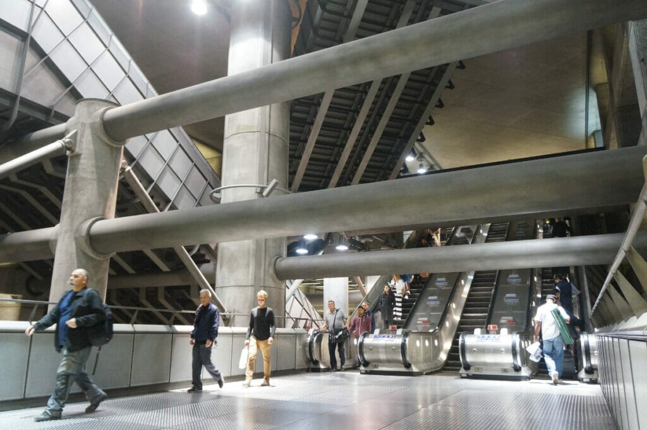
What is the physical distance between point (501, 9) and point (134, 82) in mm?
9490

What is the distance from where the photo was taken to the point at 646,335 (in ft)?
7.92

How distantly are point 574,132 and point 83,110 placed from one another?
1022 inches

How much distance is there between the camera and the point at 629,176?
5754 millimetres

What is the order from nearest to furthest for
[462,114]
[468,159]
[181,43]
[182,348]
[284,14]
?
[182,348] → [284,14] → [181,43] → [462,114] → [468,159]

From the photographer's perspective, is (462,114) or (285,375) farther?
(462,114)

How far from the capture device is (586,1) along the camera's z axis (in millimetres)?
6156

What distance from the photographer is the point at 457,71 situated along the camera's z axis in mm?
21578

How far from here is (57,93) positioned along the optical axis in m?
10.4

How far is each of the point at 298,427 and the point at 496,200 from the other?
380cm

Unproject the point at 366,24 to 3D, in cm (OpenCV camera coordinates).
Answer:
(135, -603, 1551)

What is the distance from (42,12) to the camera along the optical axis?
9.95 m

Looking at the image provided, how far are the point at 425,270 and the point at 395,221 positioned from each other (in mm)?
3516

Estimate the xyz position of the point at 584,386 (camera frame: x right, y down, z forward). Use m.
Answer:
(4.72, 3.10, 8.85)

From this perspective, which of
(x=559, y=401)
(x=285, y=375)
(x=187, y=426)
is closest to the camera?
(x=187, y=426)

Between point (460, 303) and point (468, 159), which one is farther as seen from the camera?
point (468, 159)

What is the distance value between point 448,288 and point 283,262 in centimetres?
639

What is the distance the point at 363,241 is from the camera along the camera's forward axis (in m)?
22.2

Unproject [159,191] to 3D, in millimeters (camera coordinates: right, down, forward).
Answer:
(-4382, -633, 13086)

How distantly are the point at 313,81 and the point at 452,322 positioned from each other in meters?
8.86

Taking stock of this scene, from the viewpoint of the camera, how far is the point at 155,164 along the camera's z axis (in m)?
12.8

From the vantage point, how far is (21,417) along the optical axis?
5.45m

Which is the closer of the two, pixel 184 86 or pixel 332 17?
pixel 332 17
